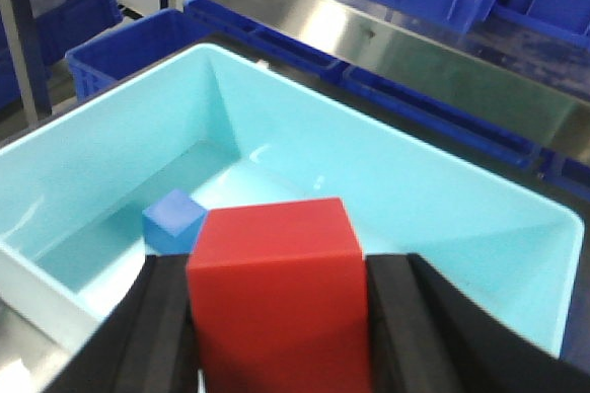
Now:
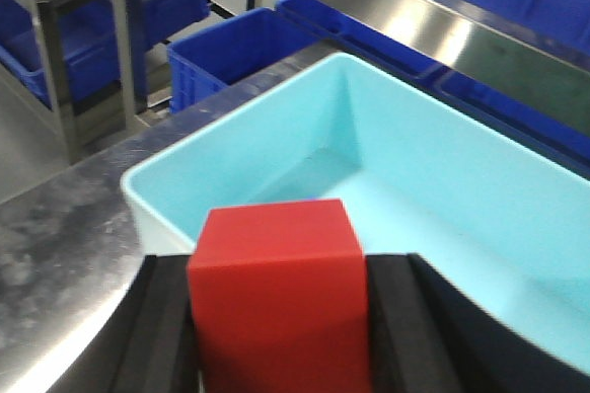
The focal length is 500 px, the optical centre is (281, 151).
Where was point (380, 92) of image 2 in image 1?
[246, 80]
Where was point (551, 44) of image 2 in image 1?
[417, 23]
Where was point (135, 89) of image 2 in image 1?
[35, 99]
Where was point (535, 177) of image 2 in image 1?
[391, 150]
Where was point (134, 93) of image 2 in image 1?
[35, 103]
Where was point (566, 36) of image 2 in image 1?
[433, 16]
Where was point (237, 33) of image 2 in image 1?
[145, 36]
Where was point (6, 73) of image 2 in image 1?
out of view
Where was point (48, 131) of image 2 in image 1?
out of view
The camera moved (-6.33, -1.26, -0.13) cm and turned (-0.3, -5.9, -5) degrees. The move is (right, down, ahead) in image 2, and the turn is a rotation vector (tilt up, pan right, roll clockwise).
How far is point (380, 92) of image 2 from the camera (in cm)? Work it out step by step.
Match in image 1: (246, 80)
Lens distortion: small
Without the rotation = (246, 80) rotated by (0.3, 5.9, 5) degrees = (304, 77)
Shift in x = 304 − 380 = -76 px
Pixels from centre = 304 − 281 = 23 px
Depth = (focal length × move right − pixels from centre × move ahead) ÷ shift = (500 × (-6.33) − 23 × (-0.13)) ÷ (-76) = (-3165 − (-2.99)) ÷ (-76) = -3162.01 ÷ (-76) = 41.6 cm
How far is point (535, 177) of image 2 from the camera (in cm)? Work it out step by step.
Match in image 1: (391, 150)
Lens distortion: small
Without the rotation = (391, 150) rotated by (0.3, 5.9, 5) degrees = (446, 159)
Shift in x = 446 − 535 = -89 px
Pixels from centre = 446 − 281 = 165 px
Depth = (focal length × move right − pixels from centre × move ahead) ÷ shift = (500 × (-6.33) − 165 × (-0.13)) ÷ (-89) = (-3165 − (-21.45)) ÷ (-89) = -3143.55 ÷ (-89) = 35.3 cm
